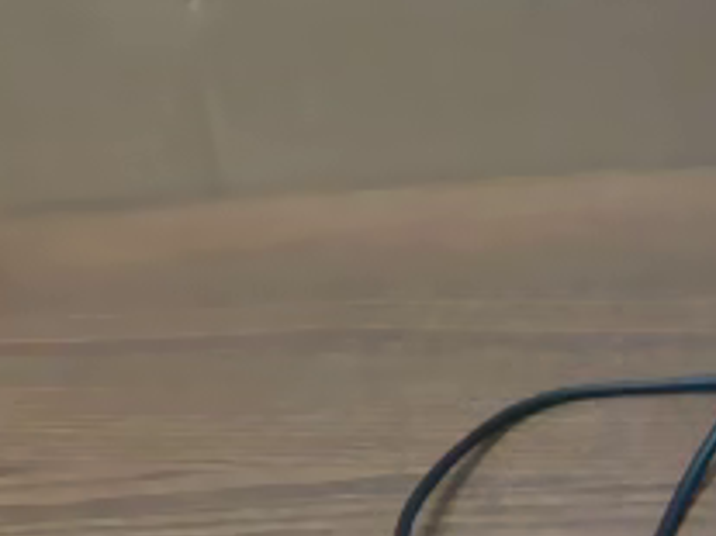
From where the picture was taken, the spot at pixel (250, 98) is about 63 cm away.
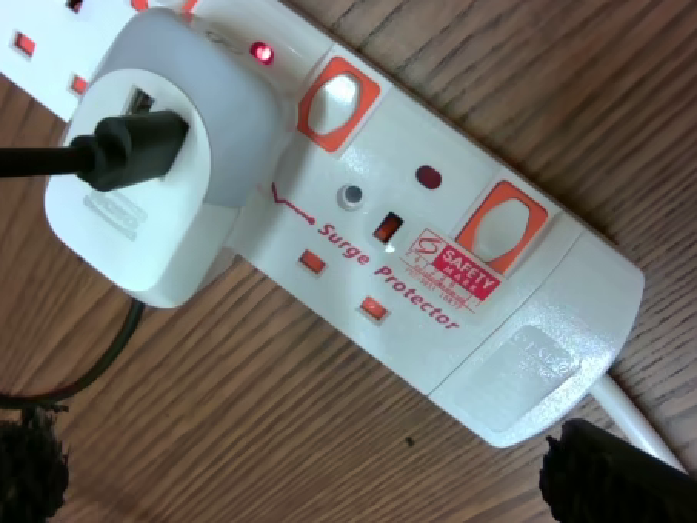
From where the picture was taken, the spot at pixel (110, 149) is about 9 cm away.
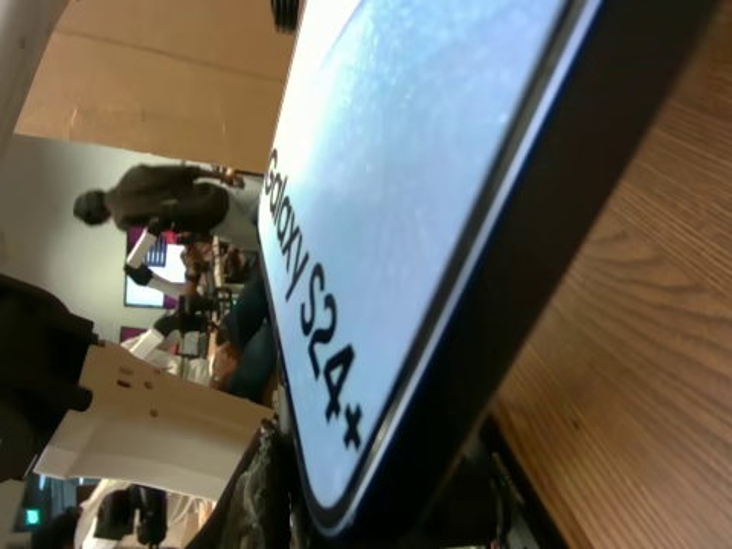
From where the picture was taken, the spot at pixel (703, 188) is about 31 cm away.
